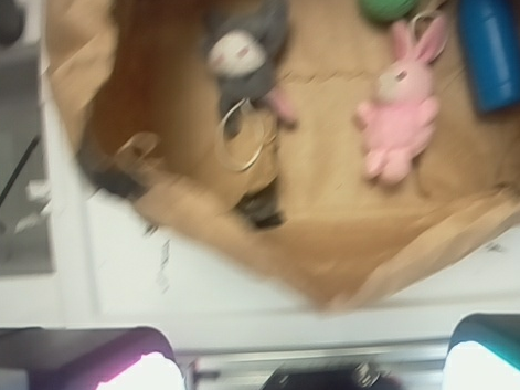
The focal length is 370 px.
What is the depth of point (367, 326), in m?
0.271
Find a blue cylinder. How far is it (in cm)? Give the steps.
Location: (491, 45)
Endpoints: (460, 34), (515, 21)
Span in the image = √((515 - 460)² + (34 - 21)²) = 57 px
Real span ≈ 3.4 cm
Depth = focal length × real span / span in the image = 370 × 3.4 / 57 = 22.1 cm
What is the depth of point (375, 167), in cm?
23.8
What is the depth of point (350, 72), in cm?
26.1
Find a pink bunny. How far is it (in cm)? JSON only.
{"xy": [396, 119], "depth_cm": 23.0}
